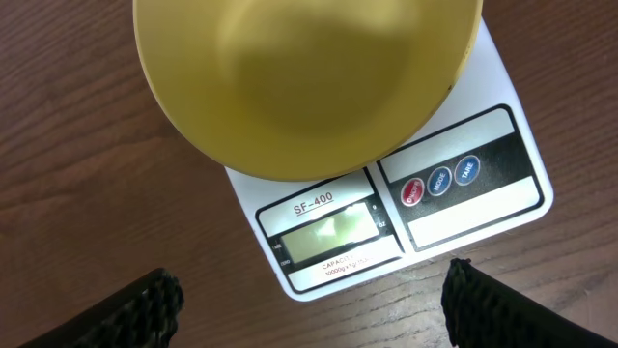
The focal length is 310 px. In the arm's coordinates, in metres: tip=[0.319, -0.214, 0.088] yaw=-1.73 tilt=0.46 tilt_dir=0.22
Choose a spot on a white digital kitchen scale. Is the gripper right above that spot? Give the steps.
White digital kitchen scale: at (346, 227)
Going straight down, the gripper lands at: (335, 232)
Error right in the picture ≈ 0.007 m
Error up in the picture ≈ 0.003 m
Picture right, in the arm's axes = (cos(yaw), sin(yaw)) = (cos(-1.73), sin(-1.73)) = (-0.159, -0.987)
Picture up, in the arm's axes = (-sin(yaw), cos(yaw)) = (0.987, -0.159)
Move = error right × picture right + error up × picture up = 0.007 × (-0.159, -0.987) + 0.003 × (0.987, -0.159) = (0.002, -0.007) m
Target = tip + move = (0.319, -0.214) + (0.002, -0.007) = (0.321, -0.221) m
Distance to move = √(0.002² + (-0.007)²) = 0.007 m
Lined up (within 0.02 m)? 0.007 < 0.02, so yes
